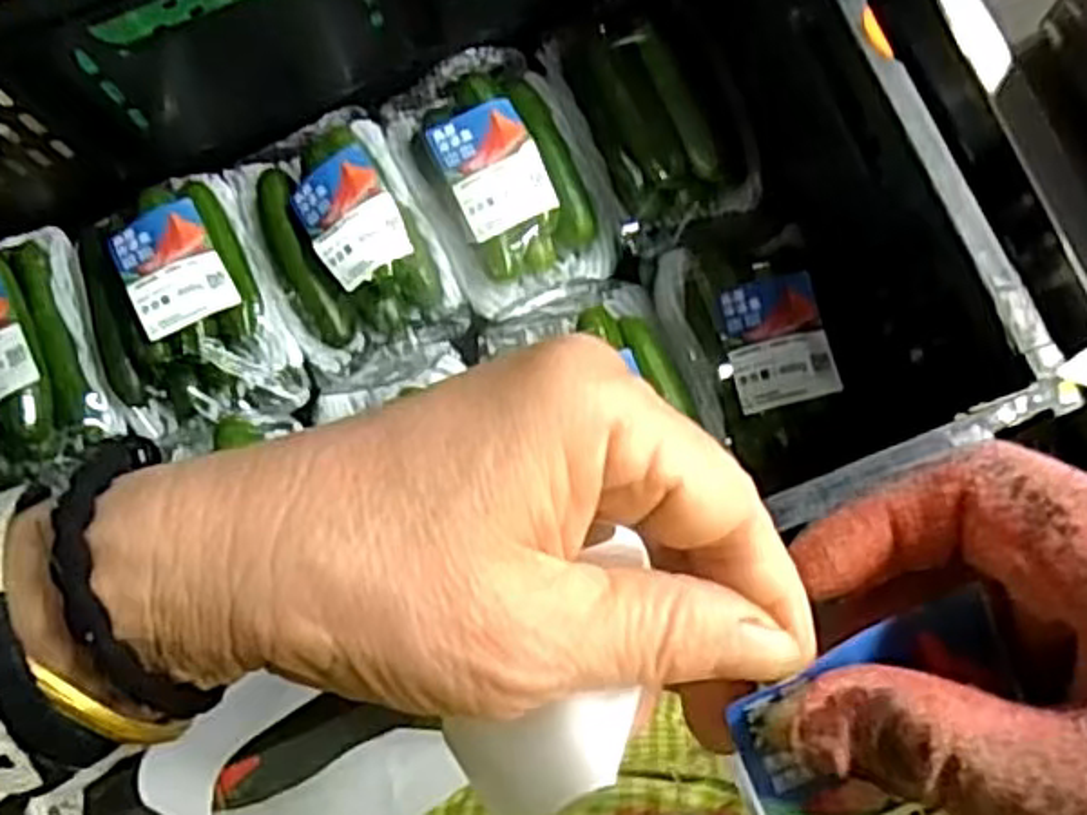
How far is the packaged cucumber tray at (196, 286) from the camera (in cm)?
65.8
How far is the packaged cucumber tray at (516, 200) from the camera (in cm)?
67.6
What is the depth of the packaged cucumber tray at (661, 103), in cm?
68.0
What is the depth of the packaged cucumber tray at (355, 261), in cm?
66.5
